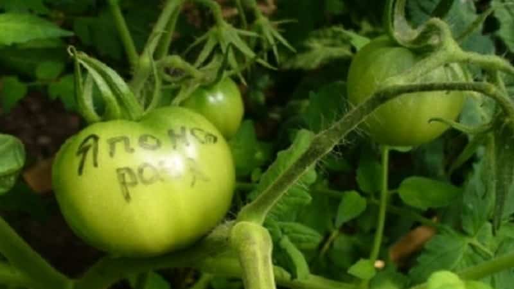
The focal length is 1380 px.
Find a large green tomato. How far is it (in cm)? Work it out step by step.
Pixel: (144, 182)
Edges: (57, 196), (233, 167)
Size in the image = √((233 − 57)² + (196 − 167)²) = 178 px
Physical size ≈ 7.3 cm
Distance = focal length × physical size ÷ size in the image = 1380 × 7.3 ÷ 178 = 56.6 cm
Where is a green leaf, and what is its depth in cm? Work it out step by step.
Pixel: (297, 189)
Edges: (279, 220), (301, 130)
Size in the image = √((301 − 279)² + (220 − 130)²) = 93 px
Physical size ≈ 4.3 cm
Distance = focal length × physical size ÷ size in the image = 1380 × 4.3 ÷ 93 = 63.8 cm
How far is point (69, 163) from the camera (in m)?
0.570
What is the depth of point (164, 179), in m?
0.562
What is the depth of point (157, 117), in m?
0.578
